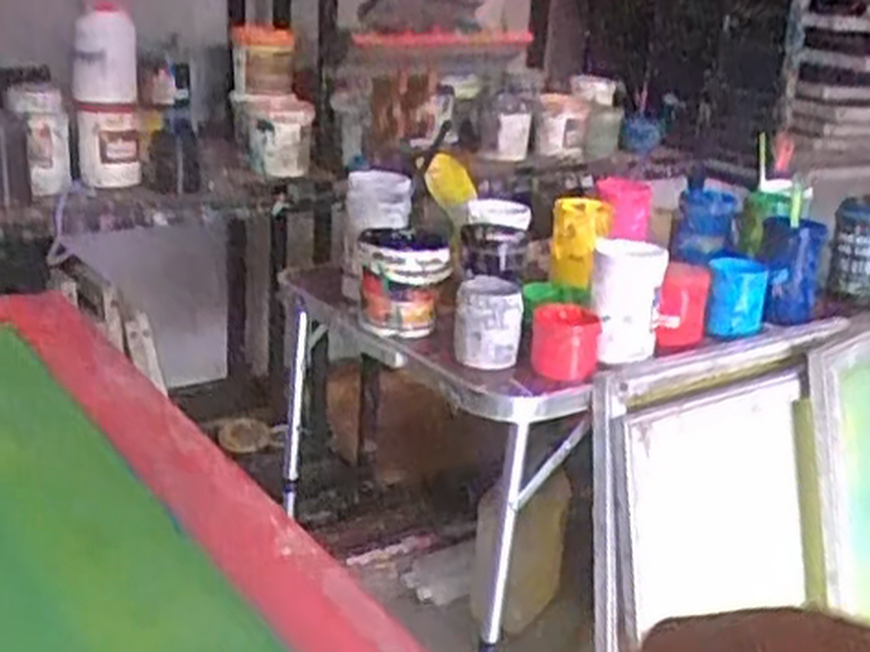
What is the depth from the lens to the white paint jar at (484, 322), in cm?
136.8
